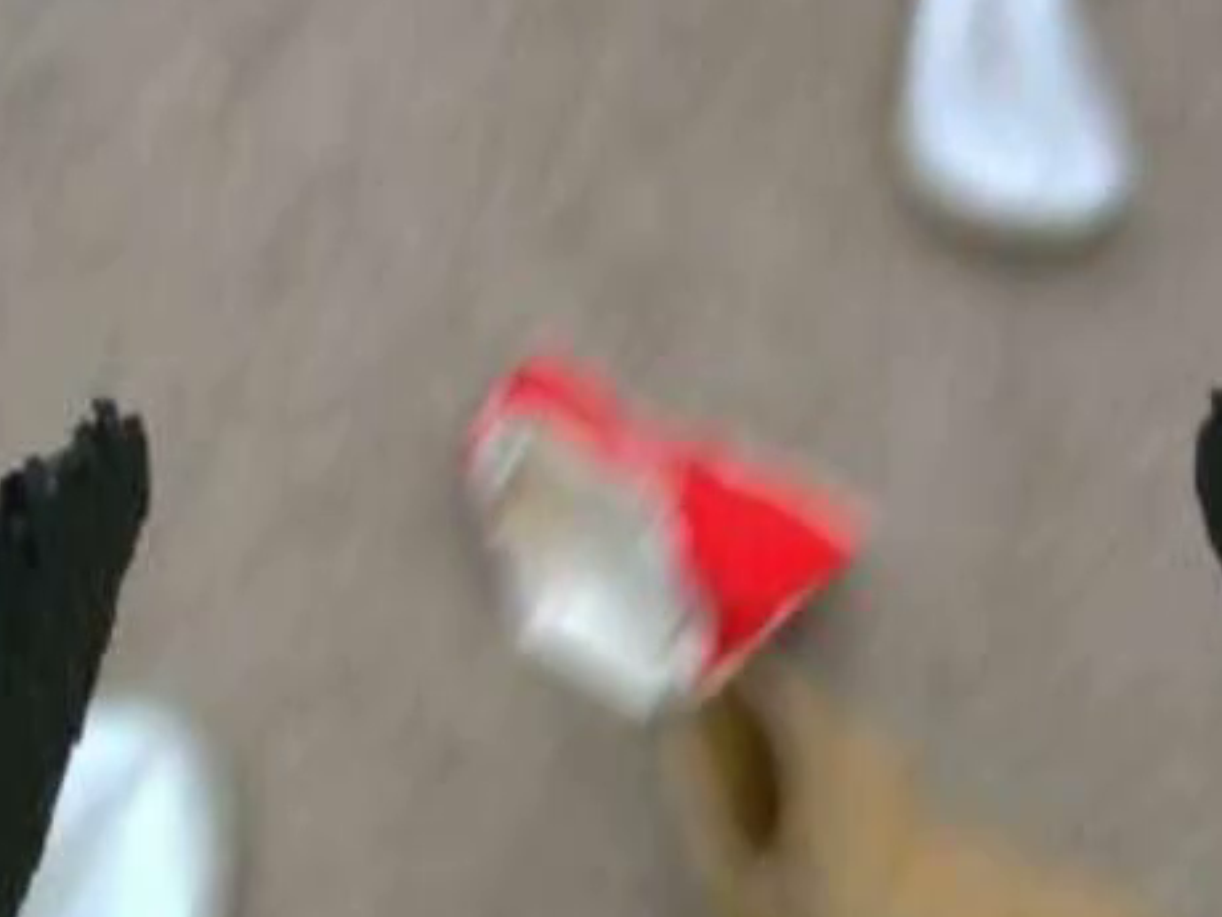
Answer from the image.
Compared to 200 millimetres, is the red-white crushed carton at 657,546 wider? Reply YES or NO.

NO

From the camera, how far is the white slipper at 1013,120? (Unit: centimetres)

Its depth is about 64.7 centimetres.

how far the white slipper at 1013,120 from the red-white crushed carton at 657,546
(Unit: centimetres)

Somewhere around 30.3 centimetres.

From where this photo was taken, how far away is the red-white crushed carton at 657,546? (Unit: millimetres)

The red-white crushed carton at 657,546 sits about 463 millimetres away.

